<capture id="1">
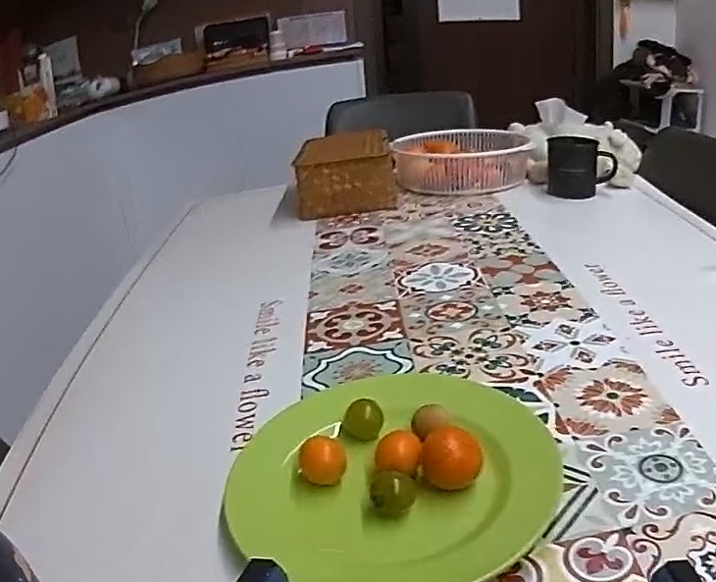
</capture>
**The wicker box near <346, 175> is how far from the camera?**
roughly 94.5cm

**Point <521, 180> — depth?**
roughly 103.6cm

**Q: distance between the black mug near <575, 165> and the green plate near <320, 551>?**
roughly 78.0cm

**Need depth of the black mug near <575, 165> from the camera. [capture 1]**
roughly 91.7cm

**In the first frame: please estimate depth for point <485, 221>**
roughly 85.8cm

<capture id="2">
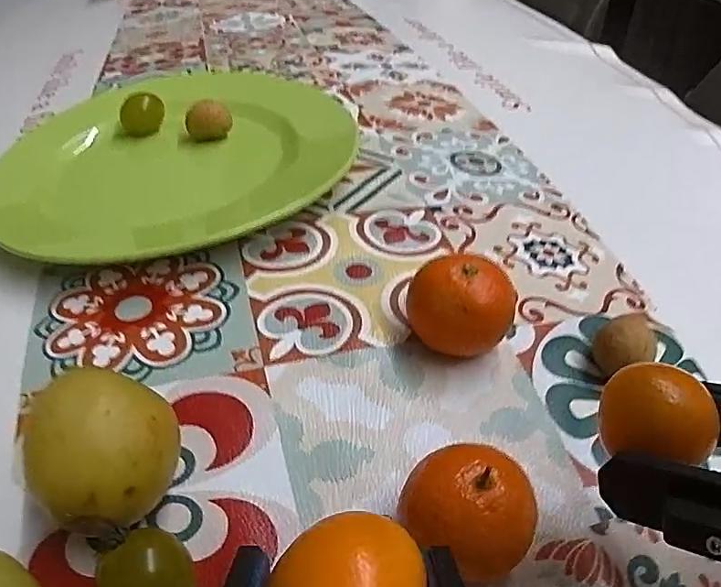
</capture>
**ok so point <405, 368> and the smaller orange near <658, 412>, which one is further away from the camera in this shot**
point <405, 368>

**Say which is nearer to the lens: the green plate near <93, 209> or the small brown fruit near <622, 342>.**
the small brown fruit

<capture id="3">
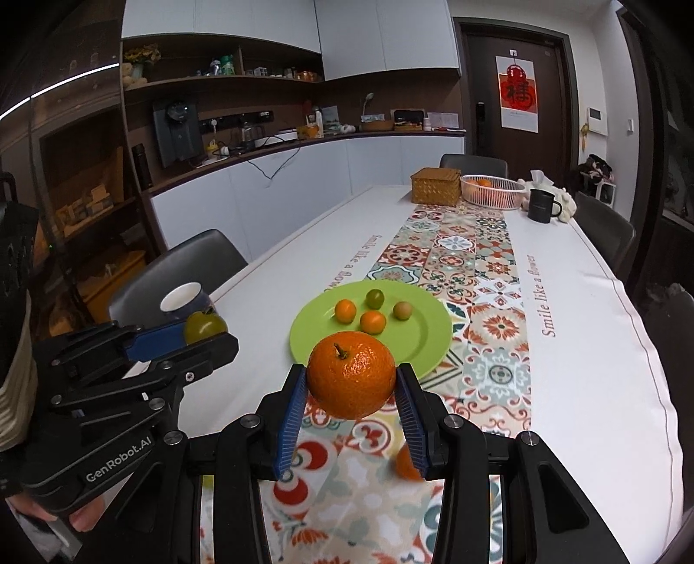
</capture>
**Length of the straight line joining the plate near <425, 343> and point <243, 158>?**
roughly 115.6cm

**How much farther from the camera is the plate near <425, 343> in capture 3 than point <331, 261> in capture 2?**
7.2cm

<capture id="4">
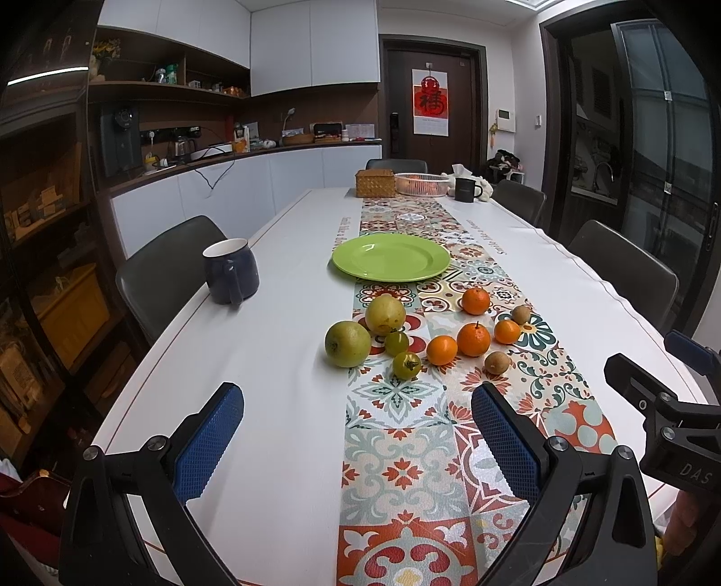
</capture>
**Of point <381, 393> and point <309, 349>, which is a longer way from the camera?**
point <309, 349>

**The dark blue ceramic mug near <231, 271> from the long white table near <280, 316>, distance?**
roughly 9.7cm

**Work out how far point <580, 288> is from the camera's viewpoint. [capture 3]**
roughly 38.6cm

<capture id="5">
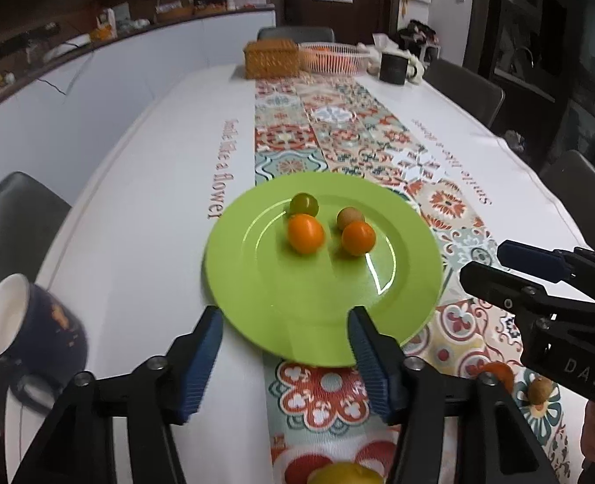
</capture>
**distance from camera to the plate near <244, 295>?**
roughly 21.1cm

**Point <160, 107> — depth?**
roughly 55.9cm

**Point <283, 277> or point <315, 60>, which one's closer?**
point <283, 277>

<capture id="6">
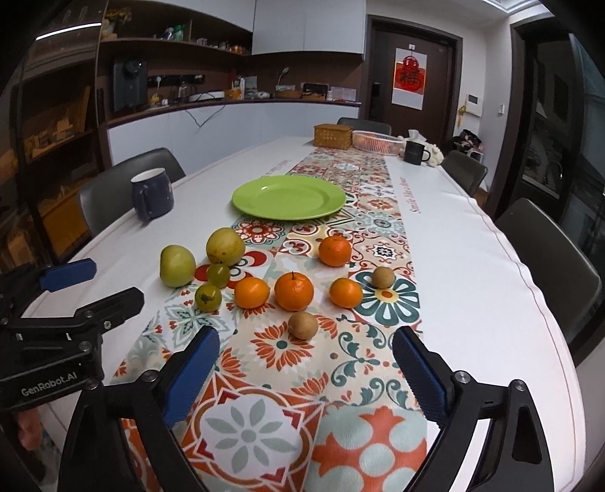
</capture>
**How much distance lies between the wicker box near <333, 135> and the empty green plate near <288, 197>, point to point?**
roughly 63.2cm

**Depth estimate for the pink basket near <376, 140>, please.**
roughly 89.2cm

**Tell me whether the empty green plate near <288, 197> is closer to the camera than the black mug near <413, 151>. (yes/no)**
yes

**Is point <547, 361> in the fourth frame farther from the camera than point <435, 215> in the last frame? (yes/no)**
no

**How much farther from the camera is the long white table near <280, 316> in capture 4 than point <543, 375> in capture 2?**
17.1cm

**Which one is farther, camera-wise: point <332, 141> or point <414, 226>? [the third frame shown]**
point <332, 141>

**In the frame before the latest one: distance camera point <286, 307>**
roughly 21.3cm

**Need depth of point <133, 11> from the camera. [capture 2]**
roughly 65.6cm

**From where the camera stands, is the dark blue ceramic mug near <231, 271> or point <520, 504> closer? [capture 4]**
point <520, 504>

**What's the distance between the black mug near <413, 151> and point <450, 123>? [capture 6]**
roughly 155.0cm

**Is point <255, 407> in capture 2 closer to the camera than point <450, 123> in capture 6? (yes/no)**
yes

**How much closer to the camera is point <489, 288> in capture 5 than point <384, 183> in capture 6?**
47.8cm

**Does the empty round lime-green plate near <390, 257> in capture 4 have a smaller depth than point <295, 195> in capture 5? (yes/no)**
no

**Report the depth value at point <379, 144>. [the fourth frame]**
roughly 183.8cm

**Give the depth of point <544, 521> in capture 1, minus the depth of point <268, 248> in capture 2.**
4.7cm

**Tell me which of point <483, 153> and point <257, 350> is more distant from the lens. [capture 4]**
point <483, 153>

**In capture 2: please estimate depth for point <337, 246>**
roughly 26.2cm

